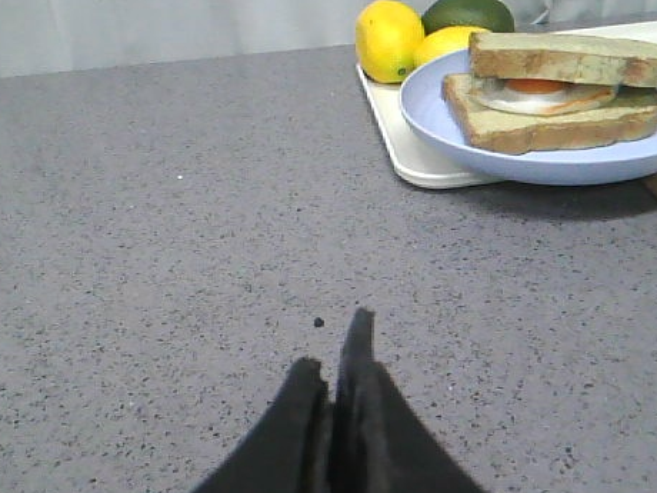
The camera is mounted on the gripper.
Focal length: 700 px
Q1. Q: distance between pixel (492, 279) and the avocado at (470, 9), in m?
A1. Roughly 0.323 meters

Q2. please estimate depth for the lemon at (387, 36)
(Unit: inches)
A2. Roughly 24.4 inches

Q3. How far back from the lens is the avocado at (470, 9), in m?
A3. Roughly 0.620 meters

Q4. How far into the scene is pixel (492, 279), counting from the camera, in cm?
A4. Roughly 39.3 centimeters

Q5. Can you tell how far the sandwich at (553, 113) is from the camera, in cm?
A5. Roughly 46.8 centimeters

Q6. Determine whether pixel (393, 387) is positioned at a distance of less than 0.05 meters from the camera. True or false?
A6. False

